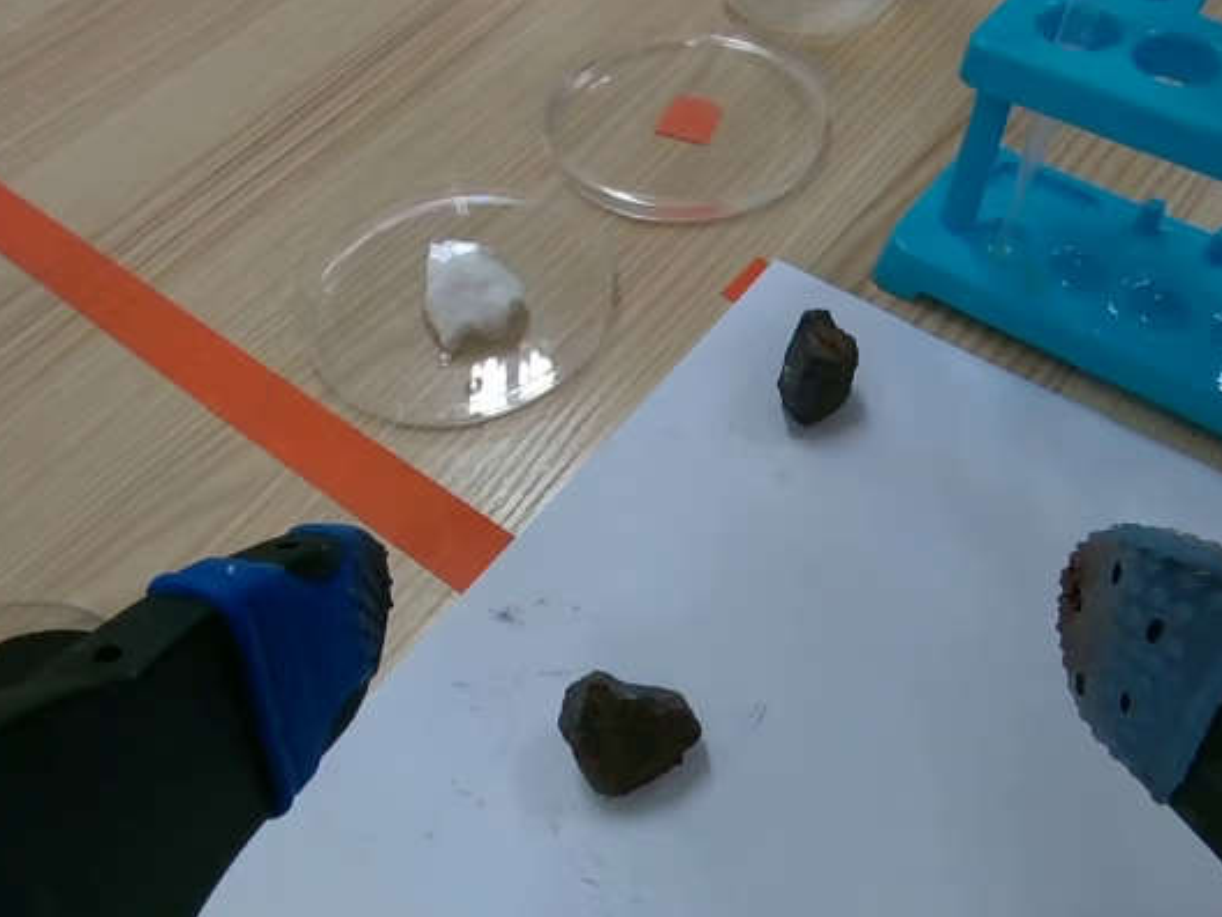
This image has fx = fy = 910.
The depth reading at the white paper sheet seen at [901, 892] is 0.18 metres.
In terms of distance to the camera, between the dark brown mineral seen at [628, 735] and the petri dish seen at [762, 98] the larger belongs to the petri dish.
